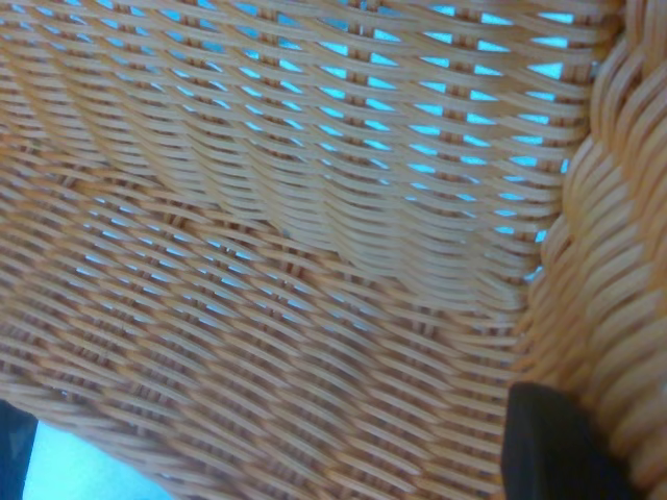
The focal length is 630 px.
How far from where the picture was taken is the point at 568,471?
0.09m

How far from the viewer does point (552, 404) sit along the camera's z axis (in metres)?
0.11

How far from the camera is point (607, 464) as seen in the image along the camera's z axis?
92mm

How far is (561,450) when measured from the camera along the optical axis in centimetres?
9.5

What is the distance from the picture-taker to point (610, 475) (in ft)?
0.29

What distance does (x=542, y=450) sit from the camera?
9.6cm

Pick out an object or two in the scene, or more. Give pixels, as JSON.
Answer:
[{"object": "brown basket", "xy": [312, 259]}]

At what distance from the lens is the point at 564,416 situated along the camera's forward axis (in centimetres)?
10.4
